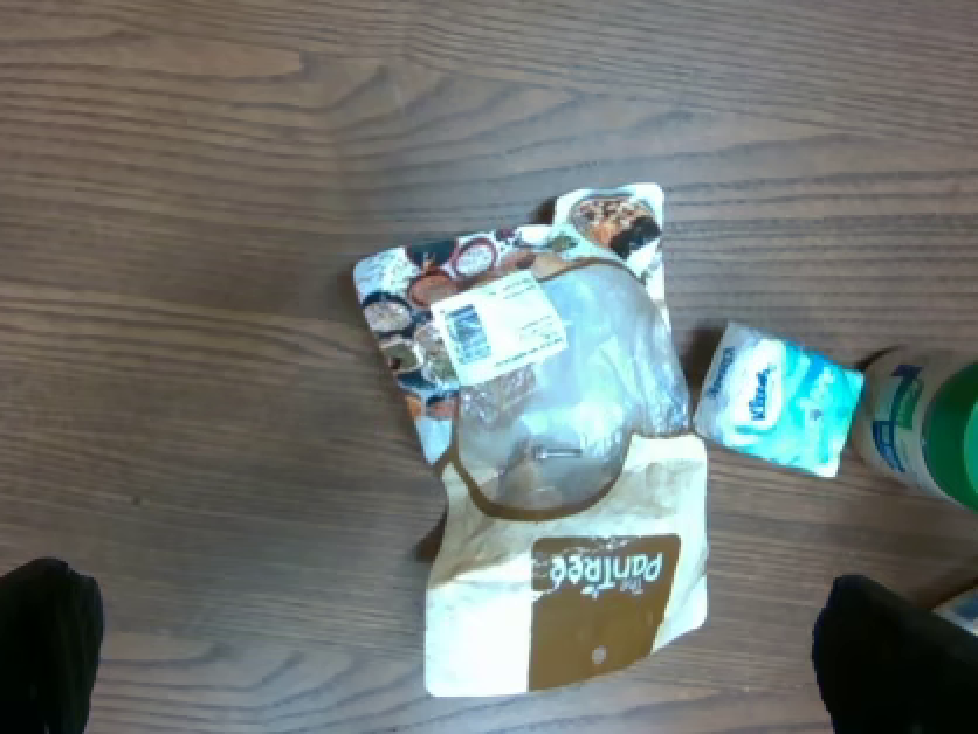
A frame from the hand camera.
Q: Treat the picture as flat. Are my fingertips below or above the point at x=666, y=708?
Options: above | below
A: above
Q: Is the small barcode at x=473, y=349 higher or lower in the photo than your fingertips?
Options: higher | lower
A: higher
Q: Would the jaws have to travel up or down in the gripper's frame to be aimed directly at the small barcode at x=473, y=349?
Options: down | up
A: down
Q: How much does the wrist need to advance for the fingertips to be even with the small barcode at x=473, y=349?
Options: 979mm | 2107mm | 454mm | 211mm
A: 211mm
